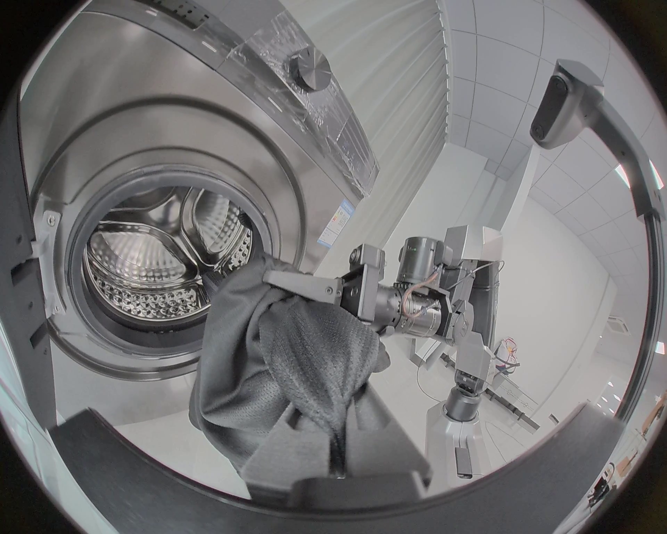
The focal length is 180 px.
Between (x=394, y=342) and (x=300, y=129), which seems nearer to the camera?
(x=300, y=129)

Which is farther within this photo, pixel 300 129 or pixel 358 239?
pixel 358 239

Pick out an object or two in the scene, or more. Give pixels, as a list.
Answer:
- dark grey knitted garment (277, 354)

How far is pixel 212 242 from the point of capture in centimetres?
49.9

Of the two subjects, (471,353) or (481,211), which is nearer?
(471,353)

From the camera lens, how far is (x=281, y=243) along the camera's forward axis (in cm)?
32.5

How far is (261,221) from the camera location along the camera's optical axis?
256 mm

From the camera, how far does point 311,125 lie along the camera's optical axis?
0.677 ft

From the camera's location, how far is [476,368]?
0.907 feet

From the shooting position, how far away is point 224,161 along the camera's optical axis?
0.576ft

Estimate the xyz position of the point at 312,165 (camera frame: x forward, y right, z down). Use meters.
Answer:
(0.257, -0.031, -0.157)

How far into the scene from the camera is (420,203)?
2311 mm

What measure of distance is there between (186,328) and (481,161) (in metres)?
3.43

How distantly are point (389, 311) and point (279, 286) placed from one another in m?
0.11

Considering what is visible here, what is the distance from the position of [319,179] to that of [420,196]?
2.53 m

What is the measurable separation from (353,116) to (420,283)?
0.29 metres

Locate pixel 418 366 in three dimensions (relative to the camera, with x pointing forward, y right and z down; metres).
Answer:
(1.543, 0.854, 0.998)

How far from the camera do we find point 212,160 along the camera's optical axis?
0.537ft
